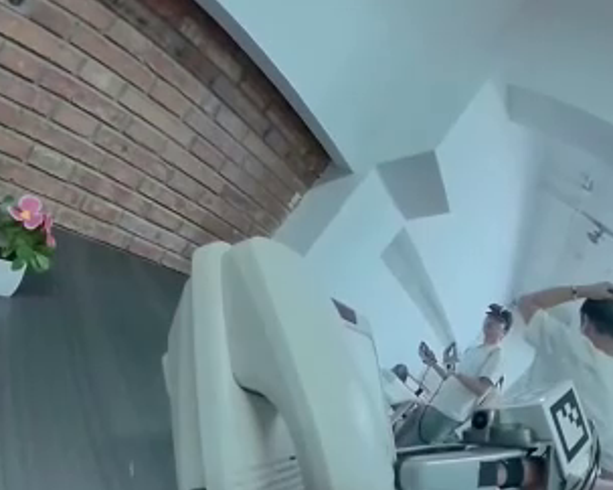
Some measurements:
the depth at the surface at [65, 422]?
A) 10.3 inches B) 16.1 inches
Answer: A) 10.3 inches
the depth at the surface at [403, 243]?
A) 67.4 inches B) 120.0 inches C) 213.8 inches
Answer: A) 67.4 inches
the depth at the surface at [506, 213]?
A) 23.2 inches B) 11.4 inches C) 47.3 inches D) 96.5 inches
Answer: D) 96.5 inches
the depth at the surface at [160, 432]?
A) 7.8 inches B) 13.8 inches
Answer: B) 13.8 inches
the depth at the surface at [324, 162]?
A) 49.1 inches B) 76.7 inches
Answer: A) 49.1 inches
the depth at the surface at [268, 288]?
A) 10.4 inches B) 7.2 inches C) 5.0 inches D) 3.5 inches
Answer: D) 3.5 inches
